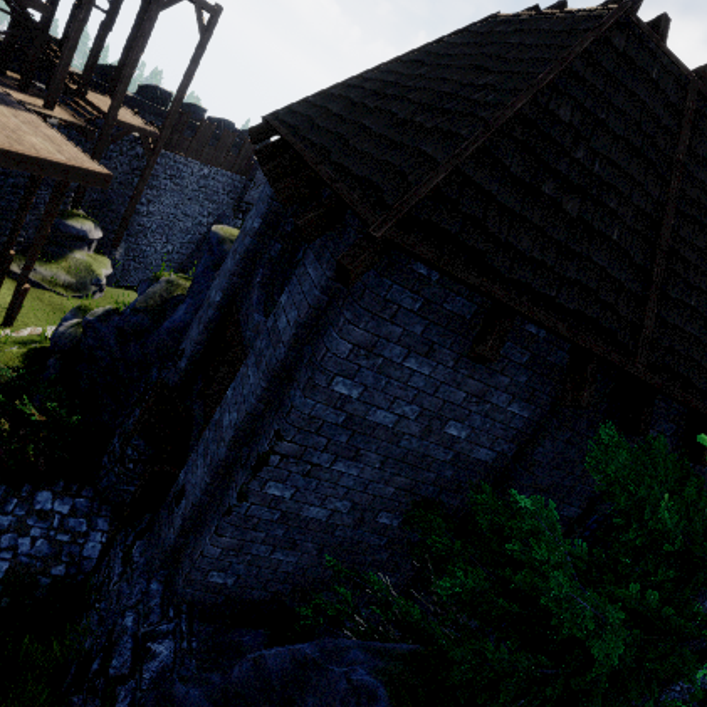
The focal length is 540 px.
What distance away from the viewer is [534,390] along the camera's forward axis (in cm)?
639

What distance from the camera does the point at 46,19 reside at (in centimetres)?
1924

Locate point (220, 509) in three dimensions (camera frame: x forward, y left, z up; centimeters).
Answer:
(632, 157, -183)

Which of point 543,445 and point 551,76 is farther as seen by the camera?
point 543,445

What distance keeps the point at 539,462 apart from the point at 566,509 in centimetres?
150

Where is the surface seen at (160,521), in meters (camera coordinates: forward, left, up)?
(7.54, 2.72, -2.35)

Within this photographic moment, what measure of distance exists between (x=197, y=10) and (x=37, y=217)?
10.7m

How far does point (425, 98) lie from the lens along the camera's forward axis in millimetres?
6481

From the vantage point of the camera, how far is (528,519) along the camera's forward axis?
403 centimetres

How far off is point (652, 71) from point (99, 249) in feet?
83.5

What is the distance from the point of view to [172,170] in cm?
2772

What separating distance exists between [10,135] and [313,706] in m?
16.8

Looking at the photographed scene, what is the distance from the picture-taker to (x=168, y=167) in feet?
89.9

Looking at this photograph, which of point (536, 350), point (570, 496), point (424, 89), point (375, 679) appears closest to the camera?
point (375, 679)

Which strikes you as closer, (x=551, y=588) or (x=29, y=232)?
(x=551, y=588)

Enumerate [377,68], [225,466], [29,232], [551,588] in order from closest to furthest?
[551,588] → [225,466] → [377,68] → [29,232]

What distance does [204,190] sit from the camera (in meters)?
30.7

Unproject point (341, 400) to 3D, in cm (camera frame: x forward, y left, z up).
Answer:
(572, 13, -49)

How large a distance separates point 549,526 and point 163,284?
11.1 meters

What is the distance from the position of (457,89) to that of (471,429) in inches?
156

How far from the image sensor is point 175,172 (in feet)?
91.8

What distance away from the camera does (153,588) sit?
6799 mm

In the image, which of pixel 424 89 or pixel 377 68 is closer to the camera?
pixel 424 89
